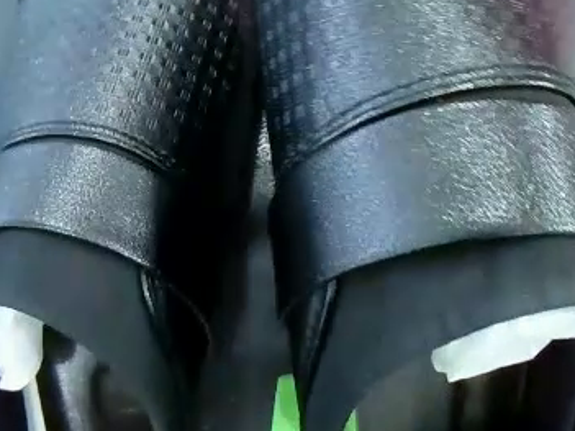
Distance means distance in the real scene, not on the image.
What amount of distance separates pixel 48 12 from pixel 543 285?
13.7 cm

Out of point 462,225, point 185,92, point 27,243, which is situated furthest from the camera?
point 185,92

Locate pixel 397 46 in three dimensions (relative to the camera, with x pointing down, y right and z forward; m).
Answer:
(-0.030, 0.019, 0.100)

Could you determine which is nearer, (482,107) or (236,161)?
(482,107)

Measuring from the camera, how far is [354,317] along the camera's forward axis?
0.318 ft

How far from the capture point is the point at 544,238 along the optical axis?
9.0 centimetres

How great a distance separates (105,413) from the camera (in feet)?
0.585

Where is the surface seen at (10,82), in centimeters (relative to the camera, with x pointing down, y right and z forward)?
(-3.5, -7.2, 14.1)

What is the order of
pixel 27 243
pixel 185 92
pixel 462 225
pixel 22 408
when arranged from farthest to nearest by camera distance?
pixel 22 408, pixel 185 92, pixel 27 243, pixel 462 225

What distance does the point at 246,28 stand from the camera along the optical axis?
0.157m

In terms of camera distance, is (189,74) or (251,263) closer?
(189,74)

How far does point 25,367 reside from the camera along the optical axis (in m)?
0.150

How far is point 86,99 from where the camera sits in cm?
12.9

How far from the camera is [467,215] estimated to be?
90 millimetres

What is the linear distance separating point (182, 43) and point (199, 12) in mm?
11

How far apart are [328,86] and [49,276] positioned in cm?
6.5

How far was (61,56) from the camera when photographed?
136 millimetres

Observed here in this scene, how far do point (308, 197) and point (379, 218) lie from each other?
1.5cm

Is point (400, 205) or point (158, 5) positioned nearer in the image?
point (400, 205)

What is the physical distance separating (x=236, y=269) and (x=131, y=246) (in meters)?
0.089

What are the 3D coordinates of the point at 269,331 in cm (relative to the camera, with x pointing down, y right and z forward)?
(4.1, -0.6, 20.7)

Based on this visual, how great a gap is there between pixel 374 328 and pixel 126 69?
84 mm

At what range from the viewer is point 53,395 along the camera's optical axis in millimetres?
179
